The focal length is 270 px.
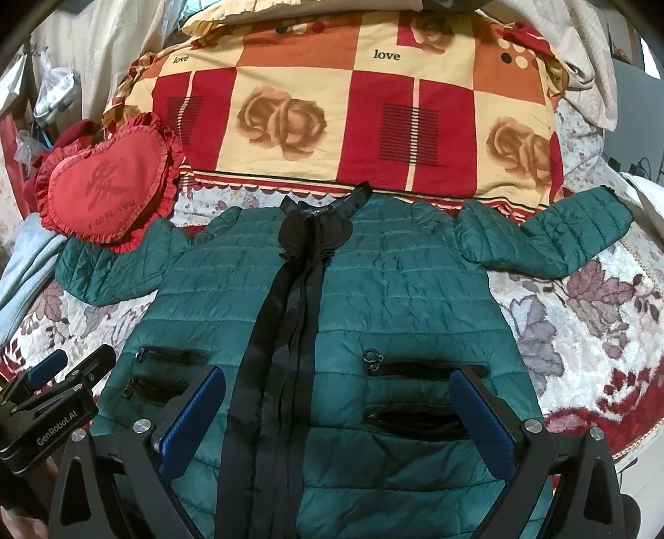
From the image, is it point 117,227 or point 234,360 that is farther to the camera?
point 117,227

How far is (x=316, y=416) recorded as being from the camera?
0.183 meters

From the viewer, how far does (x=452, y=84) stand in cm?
42.8

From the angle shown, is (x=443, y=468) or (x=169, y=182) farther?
(x=169, y=182)

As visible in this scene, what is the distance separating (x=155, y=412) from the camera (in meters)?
0.189

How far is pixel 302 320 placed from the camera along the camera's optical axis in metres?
0.258

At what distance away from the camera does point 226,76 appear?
46.4cm

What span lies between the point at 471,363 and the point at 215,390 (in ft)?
0.682

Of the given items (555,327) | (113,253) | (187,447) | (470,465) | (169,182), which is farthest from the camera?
(169,182)

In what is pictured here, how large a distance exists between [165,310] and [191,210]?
34.8 cm

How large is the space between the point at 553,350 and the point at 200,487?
388mm

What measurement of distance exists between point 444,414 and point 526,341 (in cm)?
15.4

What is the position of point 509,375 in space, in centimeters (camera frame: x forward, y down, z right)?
(18.6, 9.1, 16.0)

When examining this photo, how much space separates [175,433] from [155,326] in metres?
0.276

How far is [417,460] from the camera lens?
0.493 feet

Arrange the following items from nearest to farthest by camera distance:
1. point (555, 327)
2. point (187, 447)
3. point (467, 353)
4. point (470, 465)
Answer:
point (187, 447)
point (470, 465)
point (467, 353)
point (555, 327)

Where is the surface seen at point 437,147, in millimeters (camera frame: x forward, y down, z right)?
(470, -251, 212)

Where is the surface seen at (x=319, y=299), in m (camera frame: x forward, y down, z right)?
(0.280, 0.031, -0.013)

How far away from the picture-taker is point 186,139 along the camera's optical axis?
509 millimetres

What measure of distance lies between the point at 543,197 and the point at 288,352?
556 mm

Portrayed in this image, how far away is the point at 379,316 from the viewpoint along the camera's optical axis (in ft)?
0.831

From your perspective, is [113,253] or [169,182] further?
[169,182]

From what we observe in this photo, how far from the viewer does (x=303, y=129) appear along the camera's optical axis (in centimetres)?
49.6
